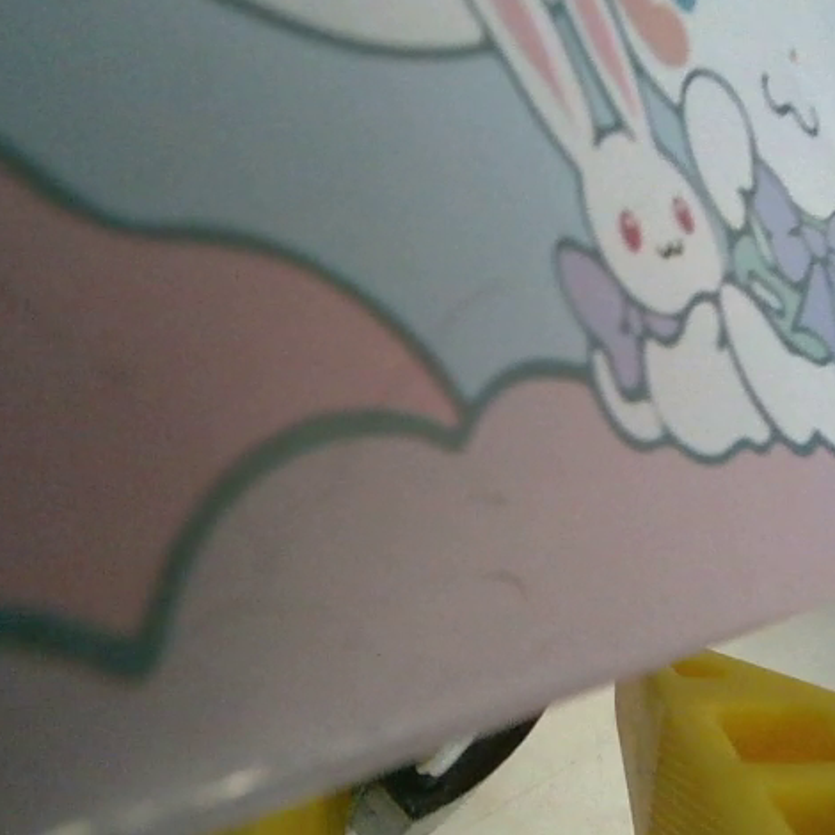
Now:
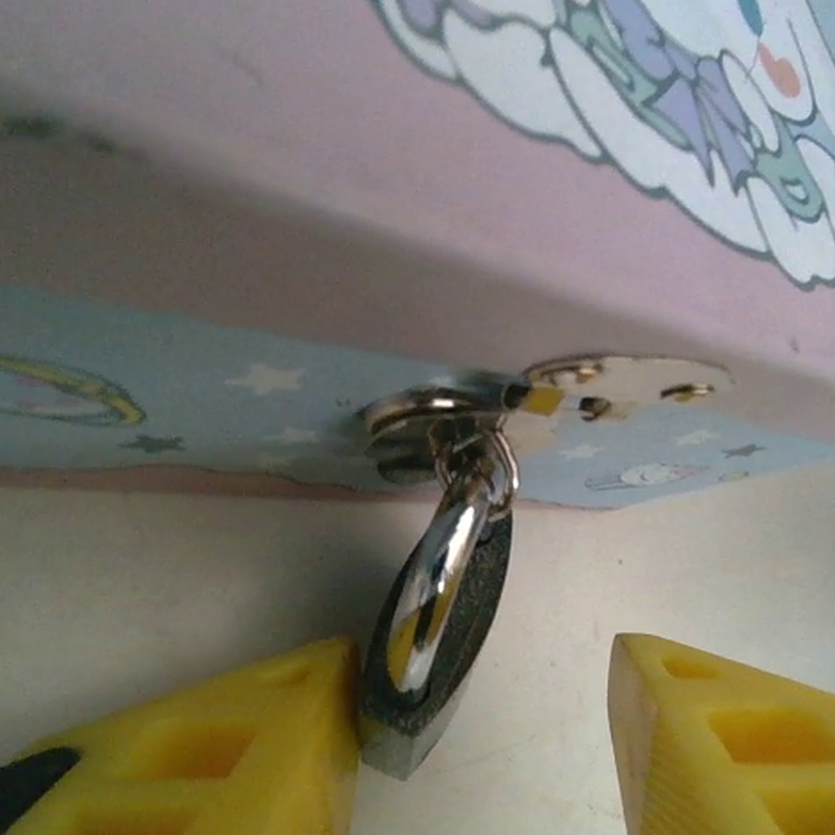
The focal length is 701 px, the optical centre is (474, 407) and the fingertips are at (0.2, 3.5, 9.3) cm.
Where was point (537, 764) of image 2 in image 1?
[572, 787]
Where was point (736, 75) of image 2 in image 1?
out of view
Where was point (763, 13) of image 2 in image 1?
out of view
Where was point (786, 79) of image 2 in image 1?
out of view
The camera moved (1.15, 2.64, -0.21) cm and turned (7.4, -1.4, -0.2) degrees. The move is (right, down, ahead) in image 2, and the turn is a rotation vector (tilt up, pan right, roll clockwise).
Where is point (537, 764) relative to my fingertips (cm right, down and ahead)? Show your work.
In image 1: (572, 787)
Lens distortion: small
Corrected for the turn = (572, 787) rotated by (-7.4, 1.4, 0.2) degrees = (597, 916)
Disparity in y = 916 - 764 = 152 px
Pixels from centre = 916 - 407 = 509 px
Depth = (focal length * move down - pixels from centre * move ahead) / disparity = (701 * 2.64 - 509 * (-0.21)) / 152 = (1850.64 - (-106.89)) / 152 = 1957.53 / 152 = 12.9 cm
Right of the camera = (x - centre x) * depth / focal length = (537 - 474) * 12.9 / 701 = 1.2 cm
Down from the camera = (y - centre y) * depth / focal length = (764 - 407) * 12.9 / 701 = 6.6 cm
Offset = (right, down, depth) - fingertips = (1.2, 6.6, 12.9) - (0.2, 3.5, 9.3) = (1.0, 3.1, 3.6) cm
If I closed now, would that point be between the fingertips? no
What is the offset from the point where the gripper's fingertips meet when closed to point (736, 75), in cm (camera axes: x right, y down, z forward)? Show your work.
In image 1: out of view, so can't triangulate
Depth ≈ 7.5 cm
Right of the camera = (x - centre x) * depth / focal length = (736 - 474) * 7.5 / 701 = 2.8 cm
Down from the camera = (y - centre y) * depth / focal length = (75 - 407) * 7.5 / 701 = -3.6 cm
Offset = (right, down, depth) - fingertips = (2.8, -3.6, 7.5) - (0.2, 3.5, 9.3) = (2.6, -7.1, -1.8) cm
If I closed now, would that point be between the fingertips? no
